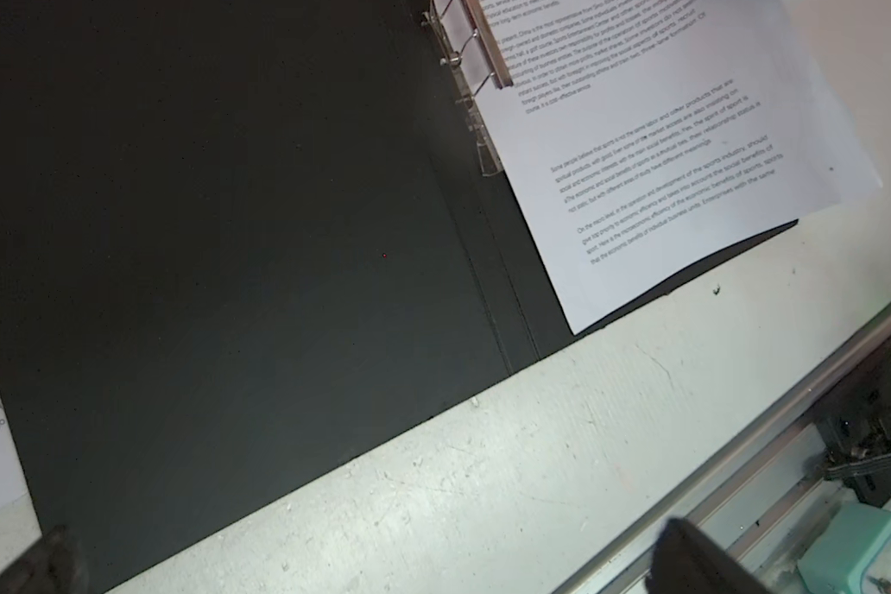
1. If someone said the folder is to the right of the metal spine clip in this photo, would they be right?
no
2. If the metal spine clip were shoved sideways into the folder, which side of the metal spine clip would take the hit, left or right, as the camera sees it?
left
